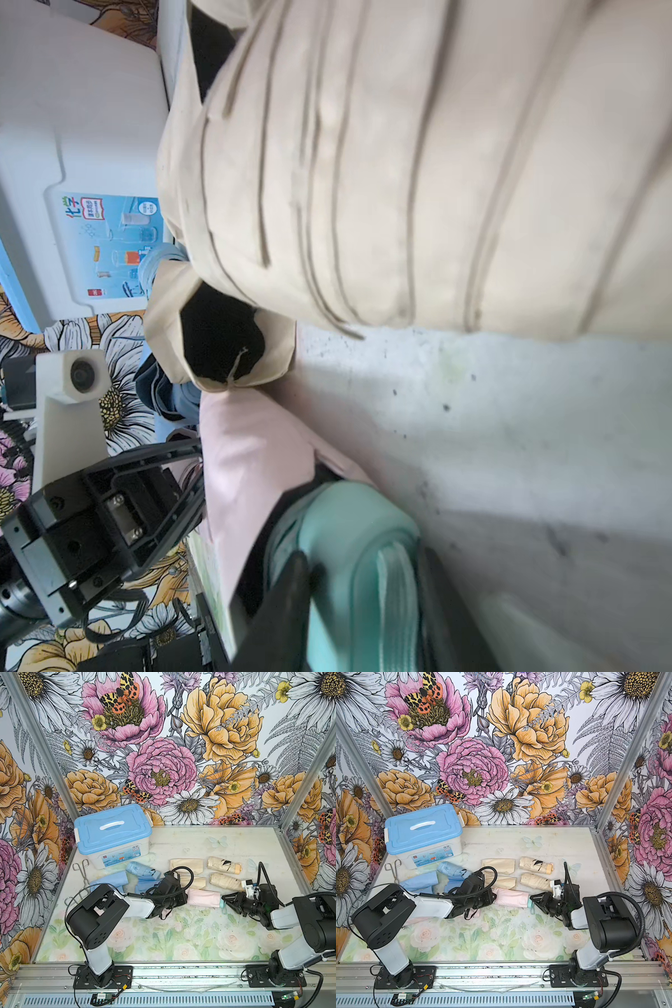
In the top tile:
Aligning with the mint umbrella handle seen at (x=358, y=541). Lateral correction? Vertical correction?
Answer: I'd say 0.001 m left and 0.014 m up.
